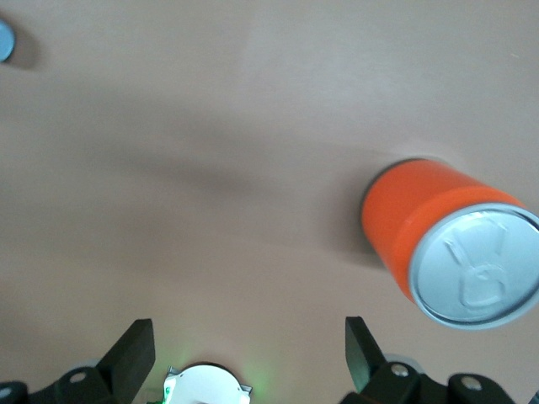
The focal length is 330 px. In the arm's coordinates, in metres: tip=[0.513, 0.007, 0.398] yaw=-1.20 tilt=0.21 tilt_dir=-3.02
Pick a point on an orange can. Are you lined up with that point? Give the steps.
Orange can: at (456, 240)
Going straight down, the gripper lands at: (274, 163)
Offset right in the image ≈ 0.209 m
Offset up in the image ≈ -0.047 m
Image right, in the arm's axes = (cos(yaw), sin(yaw)) = (cos(-1.20), sin(-1.20)) = (0.362, -0.932)
Image up, in the arm's axes = (-sin(yaw), cos(yaw)) = (0.932, 0.362)
Move = offset right × image right + offset up × image up = 0.209 × (0.362, -0.932) + (-0.047) × (0.932, 0.362) = (0.032, -0.212) m
New position = tip + move = (0.513, 0.007) + (0.032, -0.212) = (0.545, -0.205) m
Length of the move = √(0.032² + (-0.212)²) = 0.214 m
Lined up (within 0.02 m)? 0.214 ≥ 0.02, so no
